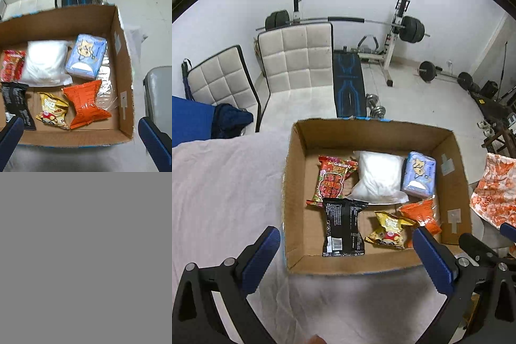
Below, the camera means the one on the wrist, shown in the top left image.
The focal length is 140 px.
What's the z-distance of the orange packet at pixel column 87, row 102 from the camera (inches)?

10.8 inches

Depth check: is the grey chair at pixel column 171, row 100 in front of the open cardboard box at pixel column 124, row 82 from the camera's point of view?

No

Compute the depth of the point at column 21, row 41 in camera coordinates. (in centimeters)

35.4 centimeters

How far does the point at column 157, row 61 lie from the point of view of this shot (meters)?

1.095 meters

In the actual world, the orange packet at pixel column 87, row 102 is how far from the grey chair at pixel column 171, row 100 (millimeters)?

546 millimeters

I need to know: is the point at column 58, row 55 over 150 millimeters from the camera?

Yes

